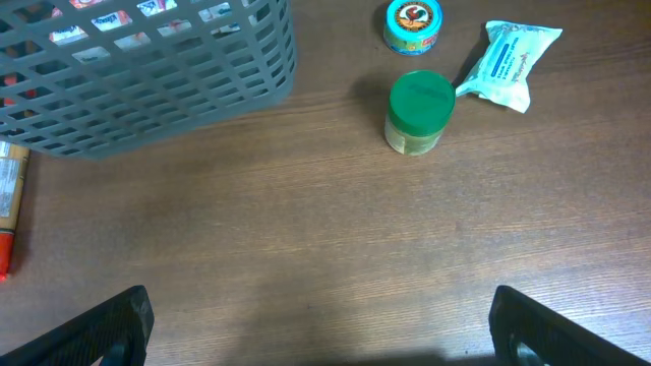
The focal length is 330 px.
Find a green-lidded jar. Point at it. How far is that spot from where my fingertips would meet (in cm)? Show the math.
Where the fingertips would meet: pixel (321, 303), depth ≈ 9.5 cm
Green-lidded jar: pixel (421, 100), depth ≈ 33.7 cm
Ahead = object depth − fingertip depth = 33.7 − 9.5 = 24.2 cm
Right of the fingertips ≈ 10.1 cm
Down from the fingertips ≈ -11.8 cm
Total distance = √(ahead² + right² + down²) = √(24.2² + 10.1² + (-11.8)²) = 28.8 cm
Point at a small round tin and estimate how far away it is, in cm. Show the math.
Location: (414, 16)
Opposite edges: (385, 27), (439, 27)
Apparent span = 439 − 385 = 54 px
Real span ≈ 7.0 cm
Distance from the camera = focal length × real span / apparent span = 330 × 7.0 / 54 = 42.8 cm
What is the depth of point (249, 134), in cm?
44.3
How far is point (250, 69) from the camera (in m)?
0.370
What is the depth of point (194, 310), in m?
0.385
